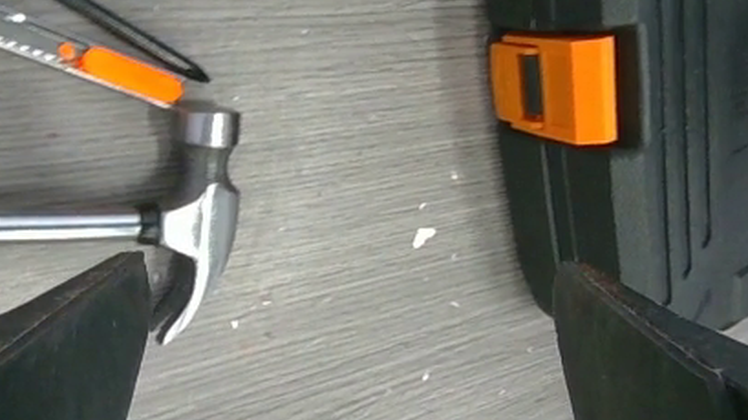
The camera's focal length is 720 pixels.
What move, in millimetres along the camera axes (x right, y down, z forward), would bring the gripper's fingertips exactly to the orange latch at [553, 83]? (70, -55, 102)
